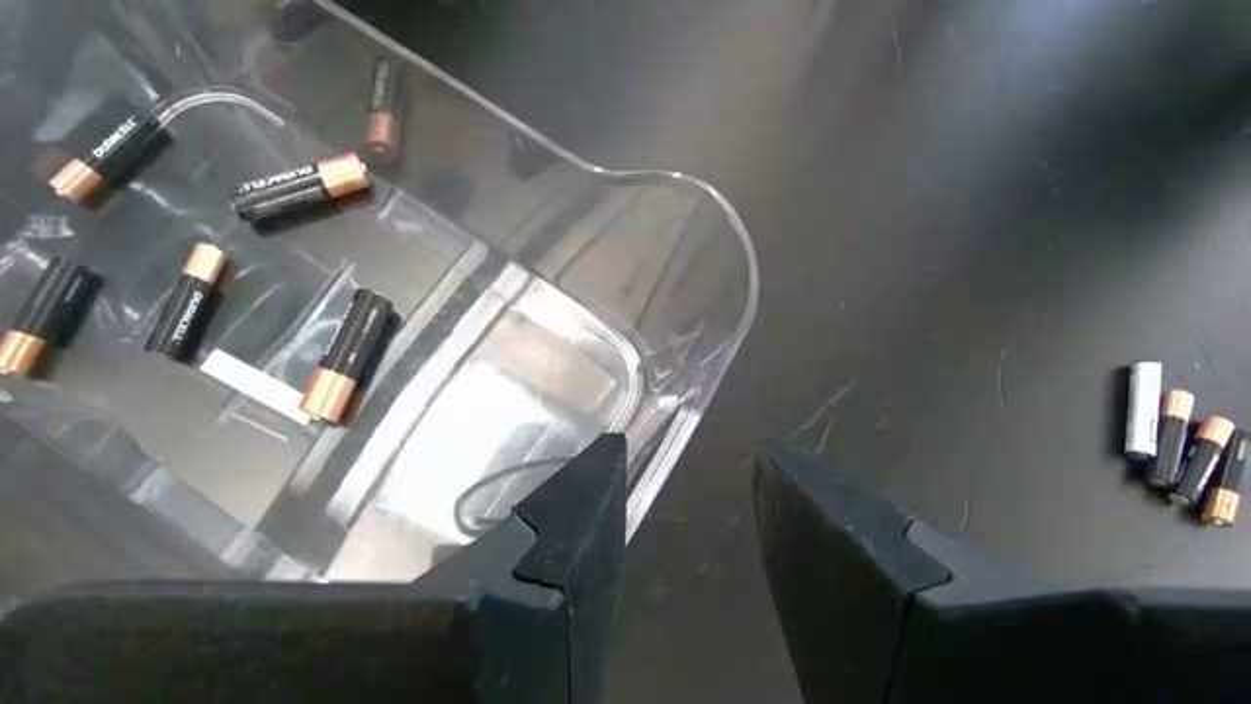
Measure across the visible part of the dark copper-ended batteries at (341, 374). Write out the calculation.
Actual size ≈ 4.9 cm
Edge pixels: (319, 420), (381, 298)
Size in the image = √((381 - 319)² + (420 - 298)²) = 137 px
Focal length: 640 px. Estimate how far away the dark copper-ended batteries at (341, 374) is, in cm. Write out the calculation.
Distance = focal length × actual size / size in the image = 640 × 4.9 / 137 = 22.9 cm
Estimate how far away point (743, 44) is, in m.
0.30
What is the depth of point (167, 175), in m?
0.25
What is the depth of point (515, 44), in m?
0.28
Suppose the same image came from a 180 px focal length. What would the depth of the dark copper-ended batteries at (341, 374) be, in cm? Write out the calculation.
Distance = focal length × actual size / size in the image = 180 × 4.9 / 137 = 6.4 cm
